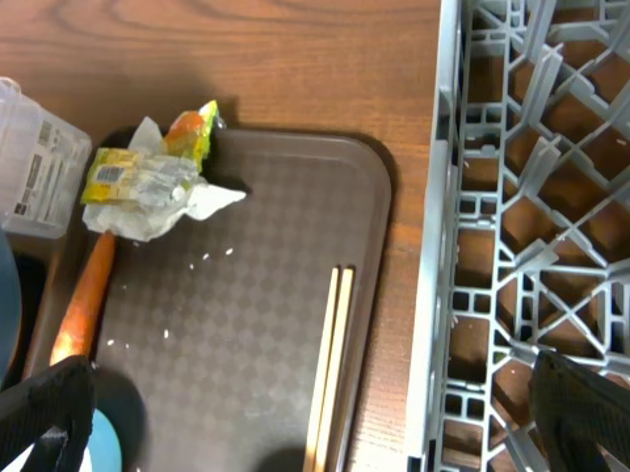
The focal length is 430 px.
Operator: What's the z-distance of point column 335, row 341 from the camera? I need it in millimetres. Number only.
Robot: 316
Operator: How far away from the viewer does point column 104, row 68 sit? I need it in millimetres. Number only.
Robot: 457
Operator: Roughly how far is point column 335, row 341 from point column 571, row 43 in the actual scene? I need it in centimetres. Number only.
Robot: 27.5
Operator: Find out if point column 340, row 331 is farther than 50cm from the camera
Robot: no
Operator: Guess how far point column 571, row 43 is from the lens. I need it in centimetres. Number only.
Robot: 30.2
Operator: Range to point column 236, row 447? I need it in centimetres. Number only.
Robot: 32.7
